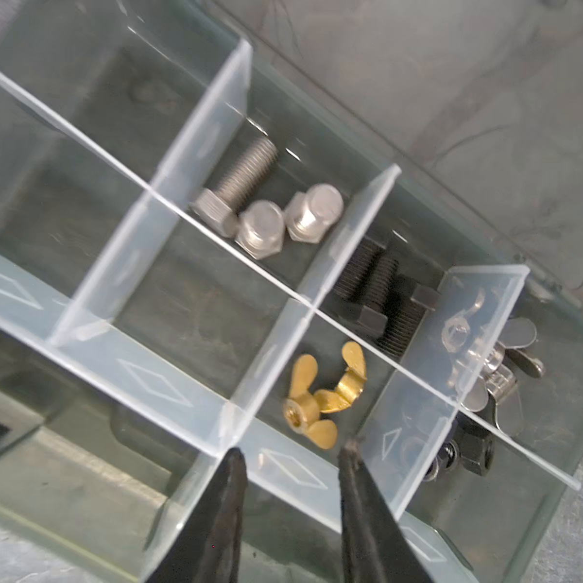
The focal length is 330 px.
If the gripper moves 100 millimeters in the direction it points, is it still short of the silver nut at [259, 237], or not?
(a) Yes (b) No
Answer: b
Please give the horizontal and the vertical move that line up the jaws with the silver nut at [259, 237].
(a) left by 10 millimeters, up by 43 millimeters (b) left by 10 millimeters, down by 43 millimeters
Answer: a
